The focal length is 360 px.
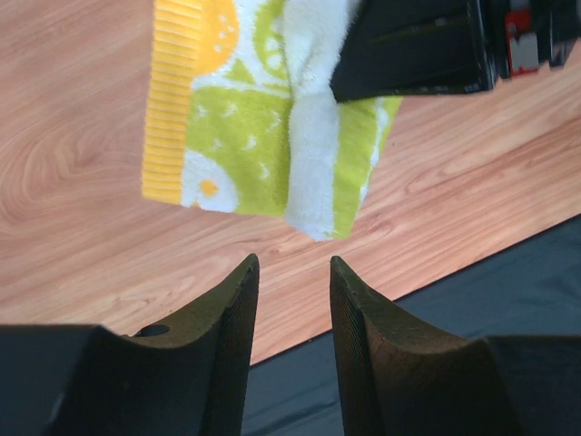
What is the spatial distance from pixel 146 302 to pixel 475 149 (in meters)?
0.229

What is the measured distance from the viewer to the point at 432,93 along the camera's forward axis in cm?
13.6

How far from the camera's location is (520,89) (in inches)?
8.28

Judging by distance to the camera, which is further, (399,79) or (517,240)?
(517,240)

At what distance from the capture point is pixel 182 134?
0.566ft

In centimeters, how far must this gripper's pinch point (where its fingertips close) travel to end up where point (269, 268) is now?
8.2

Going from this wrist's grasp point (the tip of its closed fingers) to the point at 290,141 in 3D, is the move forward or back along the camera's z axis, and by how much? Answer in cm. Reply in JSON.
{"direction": "forward", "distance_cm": 3.7}

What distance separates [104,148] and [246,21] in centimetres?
10.0

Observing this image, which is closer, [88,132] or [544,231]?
[88,132]

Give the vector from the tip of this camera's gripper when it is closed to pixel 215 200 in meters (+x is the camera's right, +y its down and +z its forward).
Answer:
(-0.042, -0.031, 0.038)

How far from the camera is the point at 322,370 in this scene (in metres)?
0.262

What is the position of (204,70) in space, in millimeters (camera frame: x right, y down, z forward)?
(-44, -71, 167)

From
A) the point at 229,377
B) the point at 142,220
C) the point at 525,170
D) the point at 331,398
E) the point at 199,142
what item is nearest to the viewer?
the point at 229,377

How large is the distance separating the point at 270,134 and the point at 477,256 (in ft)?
0.561

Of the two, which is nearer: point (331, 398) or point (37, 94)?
point (37, 94)

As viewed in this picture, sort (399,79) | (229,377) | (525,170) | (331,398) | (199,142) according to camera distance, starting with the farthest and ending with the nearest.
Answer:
(331,398) → (525,170) → (199,142) → (399,79) → (229,377)

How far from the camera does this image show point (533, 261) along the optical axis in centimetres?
25.4

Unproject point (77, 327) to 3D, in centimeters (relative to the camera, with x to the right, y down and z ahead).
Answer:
(-2.1, 1.0, 3.4)

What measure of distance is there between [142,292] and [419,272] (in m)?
0.185

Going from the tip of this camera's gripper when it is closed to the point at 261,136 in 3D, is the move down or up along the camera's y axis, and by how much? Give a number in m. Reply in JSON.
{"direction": "up", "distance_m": 0.064}

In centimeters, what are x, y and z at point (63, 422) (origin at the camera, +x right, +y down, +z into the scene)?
(-2.1, 1.8, 3.1)

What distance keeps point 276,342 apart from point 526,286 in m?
0.189

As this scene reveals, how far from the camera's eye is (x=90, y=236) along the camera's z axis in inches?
8.08

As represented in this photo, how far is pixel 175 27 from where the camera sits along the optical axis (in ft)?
0.524

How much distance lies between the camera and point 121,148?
0.191m

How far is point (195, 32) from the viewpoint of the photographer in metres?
0.162

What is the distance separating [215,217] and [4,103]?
11.9cm
